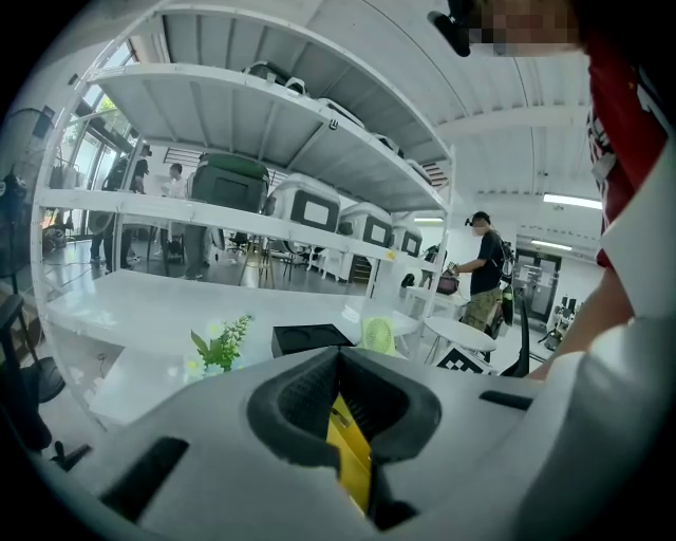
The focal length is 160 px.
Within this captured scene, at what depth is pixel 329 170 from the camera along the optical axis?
838mm

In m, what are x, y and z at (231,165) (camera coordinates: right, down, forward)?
(-0.391, -0.385, 0.462)

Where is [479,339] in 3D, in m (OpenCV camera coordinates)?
(0.839, 0.420, 0.709)

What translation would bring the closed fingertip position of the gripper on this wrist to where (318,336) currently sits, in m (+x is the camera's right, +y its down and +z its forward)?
(-0.064, 0.146, 0.336)

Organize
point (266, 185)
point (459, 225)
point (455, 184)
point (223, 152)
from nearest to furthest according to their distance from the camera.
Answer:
point (266, 185)
point (223, 152)
point (455, 184)
point (459, 225)

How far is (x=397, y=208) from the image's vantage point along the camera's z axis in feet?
4.144

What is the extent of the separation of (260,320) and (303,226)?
439 millimetres

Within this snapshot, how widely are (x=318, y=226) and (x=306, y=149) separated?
38.6cm

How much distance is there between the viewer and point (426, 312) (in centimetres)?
104.2

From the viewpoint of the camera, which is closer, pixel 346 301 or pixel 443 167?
pixel 346 301

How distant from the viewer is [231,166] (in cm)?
46.2

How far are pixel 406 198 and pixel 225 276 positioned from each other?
281.2 centimetres

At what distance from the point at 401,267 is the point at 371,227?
83.4 cm

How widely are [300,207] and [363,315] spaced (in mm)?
739

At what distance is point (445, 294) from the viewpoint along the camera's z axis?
173.1 centimetres

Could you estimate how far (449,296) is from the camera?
5.380 feet

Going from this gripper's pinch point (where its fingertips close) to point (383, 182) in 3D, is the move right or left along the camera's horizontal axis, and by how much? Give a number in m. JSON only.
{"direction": "right", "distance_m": 0.271}

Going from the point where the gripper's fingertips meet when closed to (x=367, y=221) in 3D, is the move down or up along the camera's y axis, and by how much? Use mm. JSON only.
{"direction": "up", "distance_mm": 300}

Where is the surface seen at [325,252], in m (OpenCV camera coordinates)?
(-0.278, -0.411, 3.777)

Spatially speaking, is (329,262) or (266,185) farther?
(329,262)

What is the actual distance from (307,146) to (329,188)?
0.221m

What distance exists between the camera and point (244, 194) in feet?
1.694

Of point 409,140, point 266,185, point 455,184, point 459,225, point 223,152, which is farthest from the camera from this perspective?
point 459,225

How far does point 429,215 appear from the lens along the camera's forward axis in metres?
4.067

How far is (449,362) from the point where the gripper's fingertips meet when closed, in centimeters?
16.5

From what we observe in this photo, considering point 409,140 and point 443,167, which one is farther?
point 443,167

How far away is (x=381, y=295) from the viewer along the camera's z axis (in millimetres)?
1505
